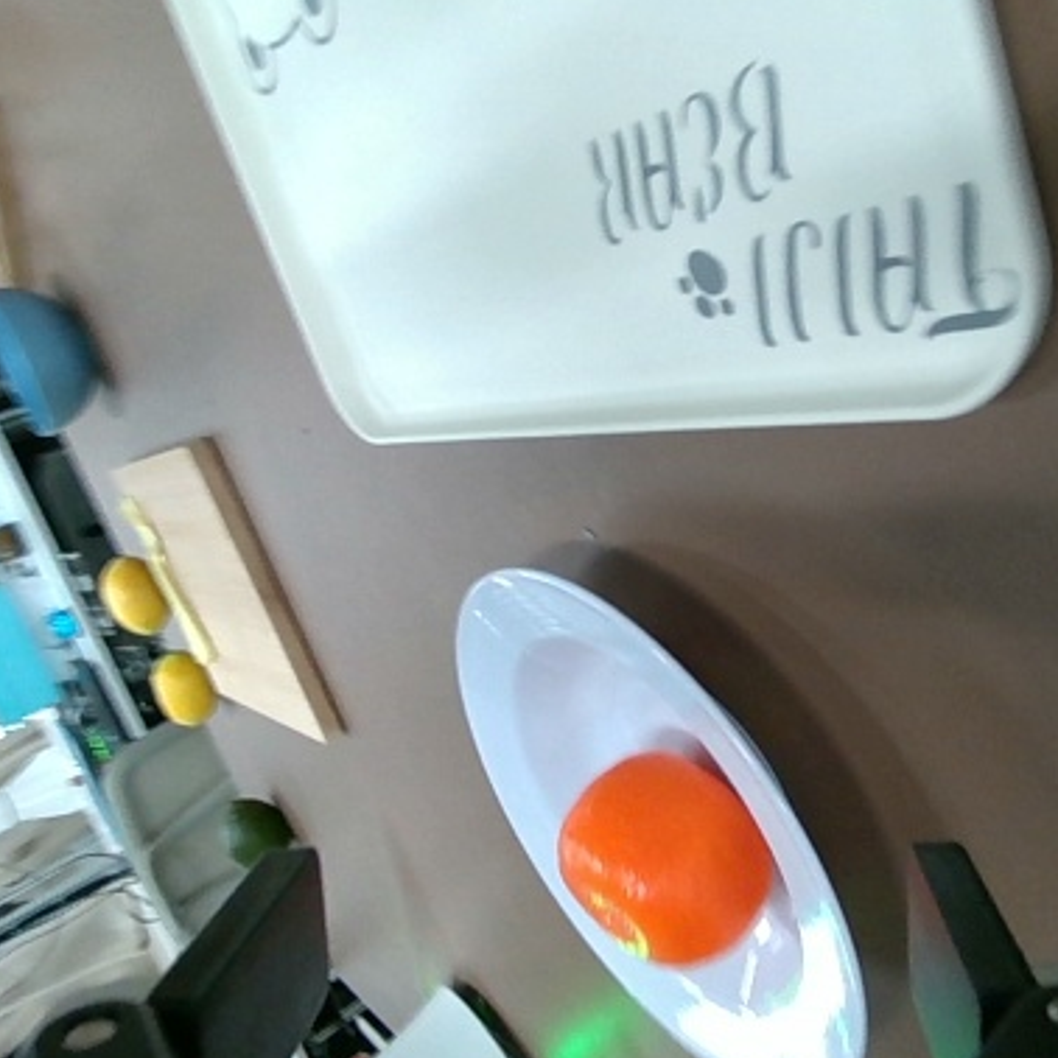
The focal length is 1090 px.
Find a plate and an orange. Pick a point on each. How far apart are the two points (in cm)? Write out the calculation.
Plate: pixel (566, 687), depth: about 42.7 cm
Orange: pixel (661, 846), depth: about 34.4 cm
Difference across the image: about 5.3 cm
Depth difference = 42.7 - 34.4 = 8.3 cm
Distance = sqrt(difference across the image^2 + depth difference^2) = sqrt(5.3^2 + 8.3^2) = 9.8 cm
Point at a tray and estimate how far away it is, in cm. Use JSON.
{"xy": [611, 104], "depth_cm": 29.5}
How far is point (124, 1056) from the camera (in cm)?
10.2
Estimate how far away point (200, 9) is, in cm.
46.4
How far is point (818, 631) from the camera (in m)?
0.326
